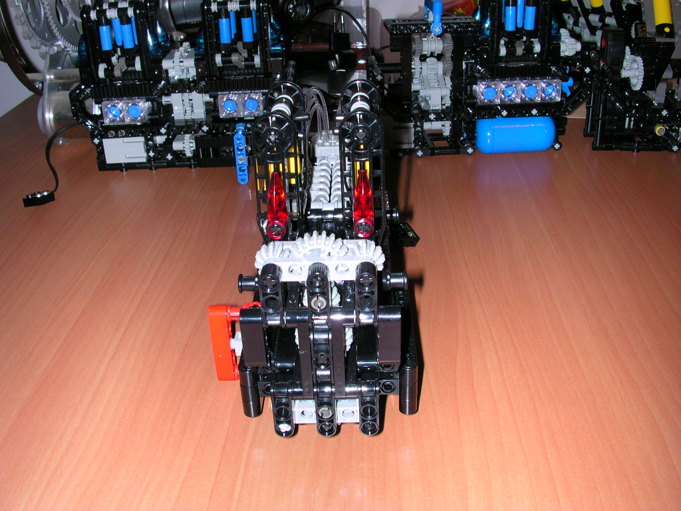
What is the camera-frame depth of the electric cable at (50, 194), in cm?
54.9
